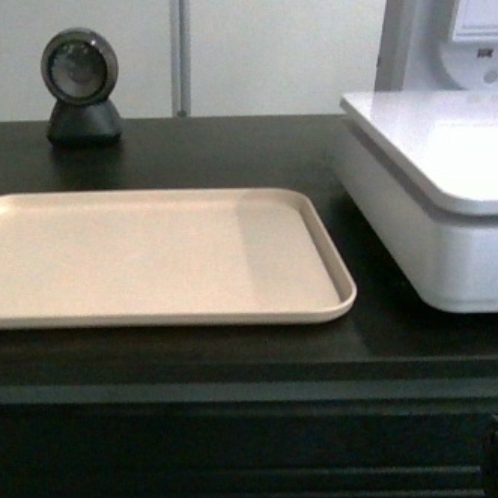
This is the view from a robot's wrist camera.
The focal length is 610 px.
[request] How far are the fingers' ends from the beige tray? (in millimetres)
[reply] 383
